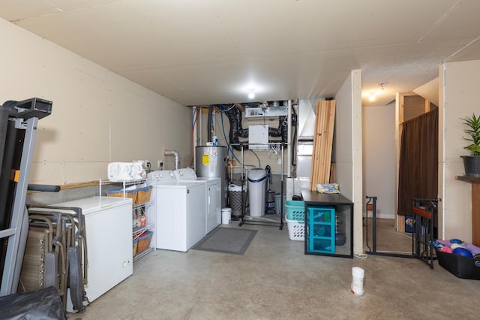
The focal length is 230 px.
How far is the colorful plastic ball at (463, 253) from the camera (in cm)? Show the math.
Endpoints: (452, 250), (472, 255)
True size ≈ 21.9 cm
Size in the image = √((472 − 452)² + (255 − 250)²) = 21 px
Distance = focal length × true size ÷ size in the image = 230 × 21.9 ÷ 21 = 239.9 cm
